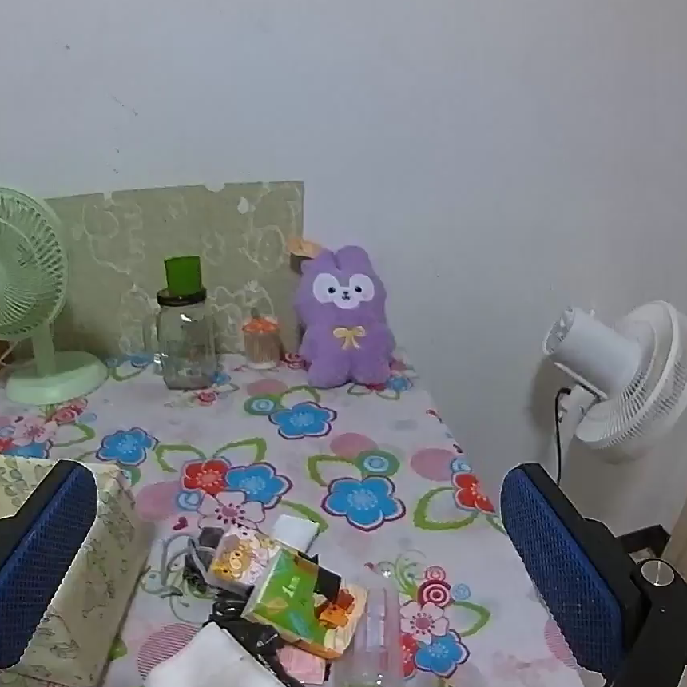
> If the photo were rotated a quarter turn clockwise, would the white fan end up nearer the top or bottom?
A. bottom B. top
A.
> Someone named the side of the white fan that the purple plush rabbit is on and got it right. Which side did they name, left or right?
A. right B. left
B.
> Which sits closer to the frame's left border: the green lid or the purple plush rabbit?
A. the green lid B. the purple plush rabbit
A.
